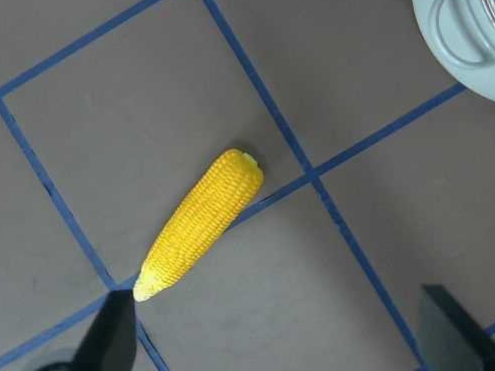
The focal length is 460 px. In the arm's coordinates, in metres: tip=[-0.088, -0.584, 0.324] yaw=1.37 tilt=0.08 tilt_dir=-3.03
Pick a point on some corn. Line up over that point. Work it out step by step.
Corn: pixel (199, 223)
Spot straight below the gripper: (256, 182)
Offset right in the image: about -0.054 m
Offset up in the image: about -0.037 m
Image right, in the arm's axes = (cos(yaw), sin(yaw)) = (cos(1.37), sin(1.37)) = (0.199, 0.980)
Image up, in the arm's axes = (-sin(yaw), cos(yaw)) = (-0.980, 0.199)
Move = offset right * image right + offset up * image up = -0.054 * (0.199, 0.980) + (-0.037) * (-0.980, 0.199) = (0.026, -0.060) m
Target = tip + move = (-0.088, -0.584) + (0.026, -0.060) = (-0.062, -0.644) m
Distance to move = sqrt(0.026^2 + (-0.060)^2) = 0.065 m
Lined up to begin with (within 0.02 m)? 0.065 >= 0.02, so no
